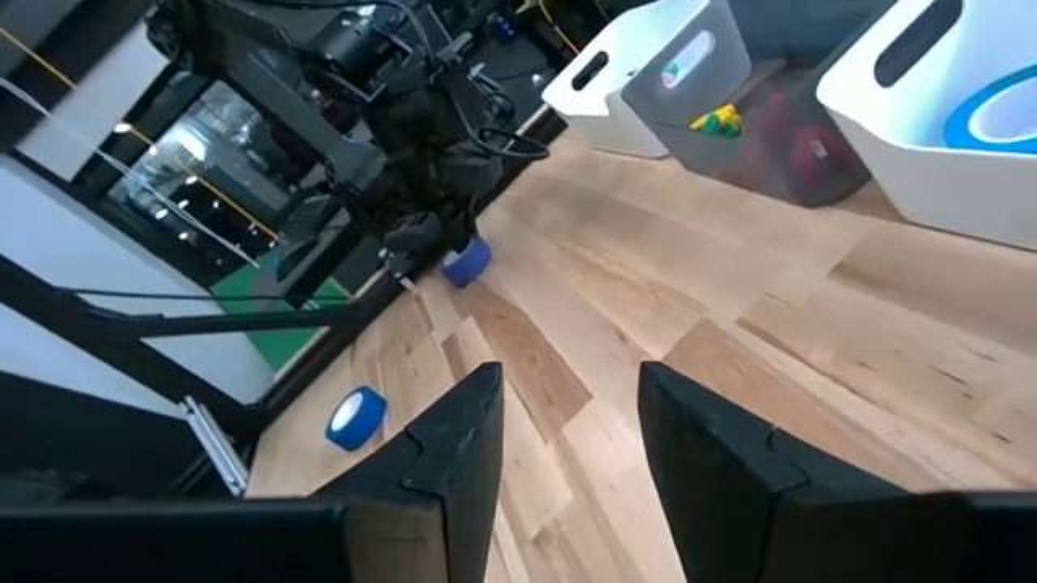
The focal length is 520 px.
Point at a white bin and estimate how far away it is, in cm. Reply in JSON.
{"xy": [960, 191], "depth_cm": 21.1}
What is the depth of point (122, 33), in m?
3.038
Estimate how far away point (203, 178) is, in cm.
338.8
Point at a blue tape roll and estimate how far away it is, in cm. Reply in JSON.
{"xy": [358, 415], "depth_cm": 50.3}
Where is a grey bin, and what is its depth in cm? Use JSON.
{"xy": [789, 159], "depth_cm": 29.0}
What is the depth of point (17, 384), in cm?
271.7
